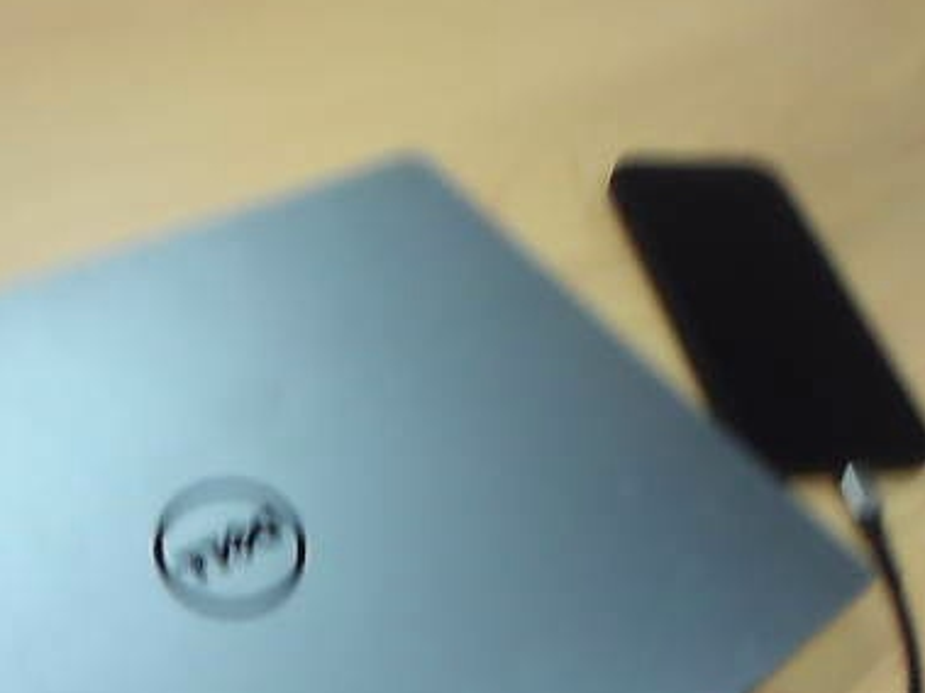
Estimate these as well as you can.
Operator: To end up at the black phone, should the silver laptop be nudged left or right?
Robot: Right
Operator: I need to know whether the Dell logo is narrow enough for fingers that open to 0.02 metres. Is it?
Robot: Nope
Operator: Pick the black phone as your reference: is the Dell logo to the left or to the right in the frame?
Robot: Left
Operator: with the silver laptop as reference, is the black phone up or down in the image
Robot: Up
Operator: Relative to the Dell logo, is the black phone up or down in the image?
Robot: Up
